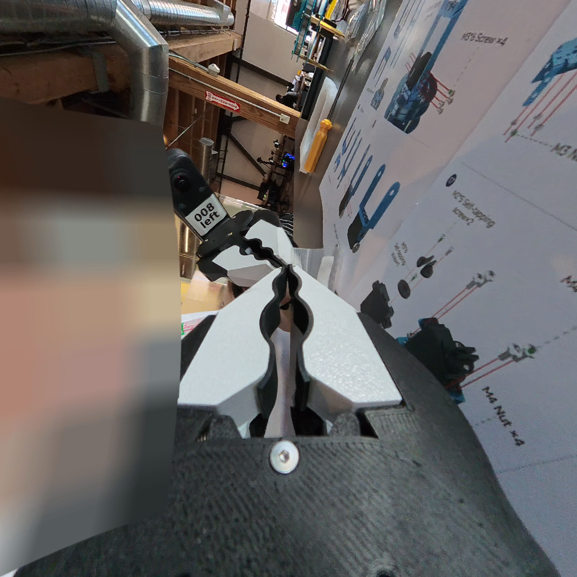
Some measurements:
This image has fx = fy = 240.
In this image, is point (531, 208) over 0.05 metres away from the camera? Yes
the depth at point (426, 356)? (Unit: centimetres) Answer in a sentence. The range from the camera to point (426, 356) is 9 centimetres.
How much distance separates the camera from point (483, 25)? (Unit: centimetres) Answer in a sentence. Measured from the camera, point (483, 25) is 10 centimetres away.
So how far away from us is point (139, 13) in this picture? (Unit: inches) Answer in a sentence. In camera coordinates, point (139, 13) has a depth of 87 inches.
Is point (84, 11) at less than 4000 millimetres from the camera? Yes
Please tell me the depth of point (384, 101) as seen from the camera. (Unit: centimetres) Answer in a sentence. The depth of point (384, 101) is 18 centimetres.
